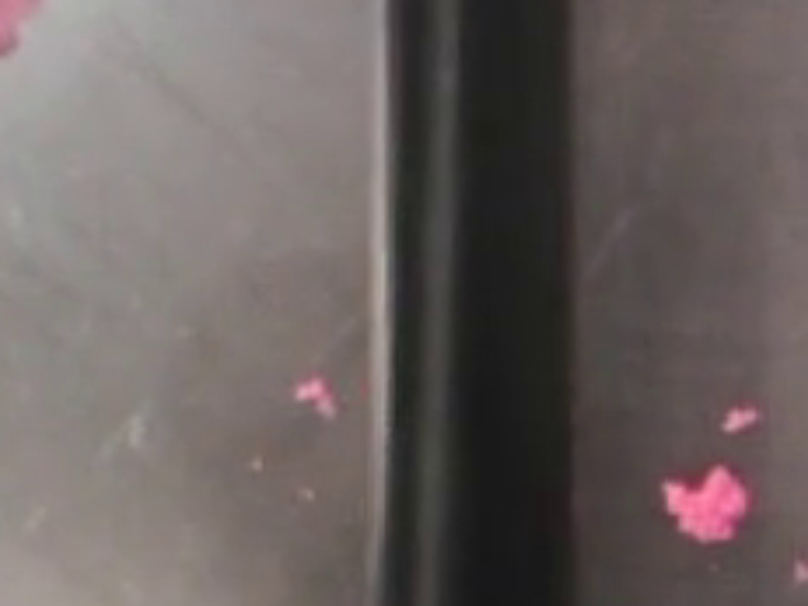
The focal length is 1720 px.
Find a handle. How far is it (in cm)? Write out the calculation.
Pixel: (477, 457)
Endpoints: (383, 537), (571, 537)
Apparent size = 571 − 383 = 188 px
Physical size ≈ 1.4 cm
Depth = focal length × physical size ÷ apparent size = 1720 × 1.4 ÷ 188 = 12.8 cm
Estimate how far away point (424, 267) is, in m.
0.128
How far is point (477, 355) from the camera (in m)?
0.126
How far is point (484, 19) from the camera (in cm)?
12.8
